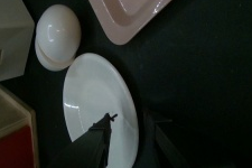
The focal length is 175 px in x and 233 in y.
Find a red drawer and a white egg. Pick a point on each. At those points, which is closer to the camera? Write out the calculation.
Red drawer: at (6, 156), depth ≈ 23.5 cm
White egg: at (59, 37), depth ≈ 14.8 cm
Depths: 14.8 < 23.5
Answer: white egg
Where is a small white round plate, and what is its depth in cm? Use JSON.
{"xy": [97, 100], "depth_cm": 17.2}
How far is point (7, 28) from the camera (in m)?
0.185
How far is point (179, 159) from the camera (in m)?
0.080
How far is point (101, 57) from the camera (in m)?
0.151
